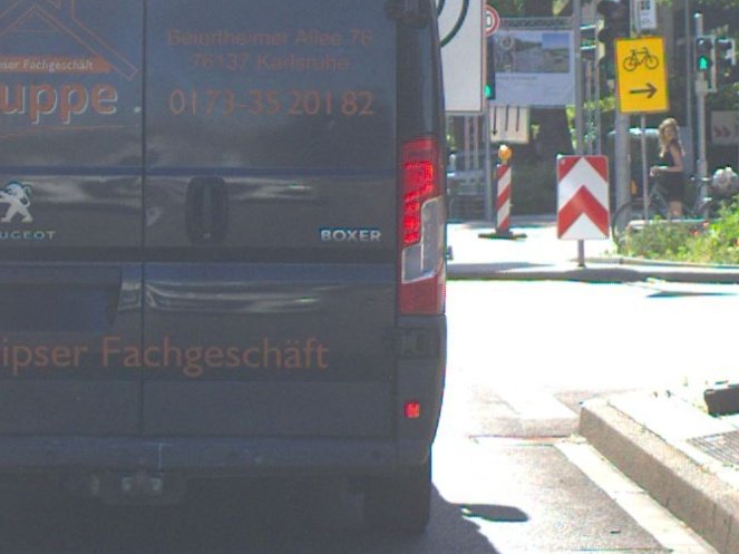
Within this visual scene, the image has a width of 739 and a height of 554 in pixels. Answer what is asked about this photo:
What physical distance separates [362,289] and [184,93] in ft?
2.80

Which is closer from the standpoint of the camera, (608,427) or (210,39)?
(210,39)

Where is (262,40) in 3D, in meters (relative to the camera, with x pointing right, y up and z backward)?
(-0.35, 0.76, -12.27)

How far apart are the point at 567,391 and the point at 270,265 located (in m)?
7.96

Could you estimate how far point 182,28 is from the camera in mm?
12303

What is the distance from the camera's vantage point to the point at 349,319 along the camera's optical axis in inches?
485

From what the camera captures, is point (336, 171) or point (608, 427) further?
point (608, 427)

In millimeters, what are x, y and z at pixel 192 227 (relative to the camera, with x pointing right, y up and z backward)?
(-568, 155, -12266)

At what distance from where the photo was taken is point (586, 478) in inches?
617

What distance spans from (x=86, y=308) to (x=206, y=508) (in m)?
0.75

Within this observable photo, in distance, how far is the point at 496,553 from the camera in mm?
13174

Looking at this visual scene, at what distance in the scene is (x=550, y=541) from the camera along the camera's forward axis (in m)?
13.4

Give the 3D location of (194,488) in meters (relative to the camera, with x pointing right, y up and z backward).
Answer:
(-0.56, -0.67, -12.21)

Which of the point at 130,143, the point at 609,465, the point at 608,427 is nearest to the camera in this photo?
the point at 130,143

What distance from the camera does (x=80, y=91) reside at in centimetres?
1228

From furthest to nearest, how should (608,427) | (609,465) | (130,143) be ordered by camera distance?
1. (608,427)
2. (609,465)
3. (130,143)

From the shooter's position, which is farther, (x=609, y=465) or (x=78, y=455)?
(x=609, y=465)

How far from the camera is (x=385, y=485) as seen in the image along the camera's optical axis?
1230cm

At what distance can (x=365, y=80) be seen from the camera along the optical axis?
1231cm

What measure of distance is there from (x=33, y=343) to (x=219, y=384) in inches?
23.9

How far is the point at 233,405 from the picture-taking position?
40.5ft

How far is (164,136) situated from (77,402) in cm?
90

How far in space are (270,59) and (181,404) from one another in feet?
3.74
